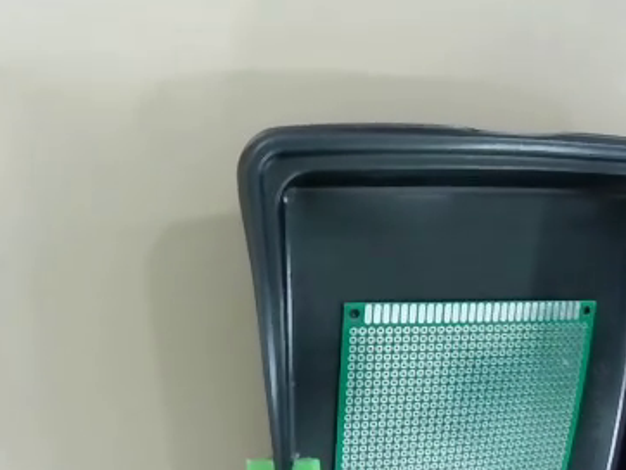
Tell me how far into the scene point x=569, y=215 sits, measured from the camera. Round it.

17 centimetres

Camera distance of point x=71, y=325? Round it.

15 centimetres

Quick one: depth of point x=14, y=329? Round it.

15 centimetres

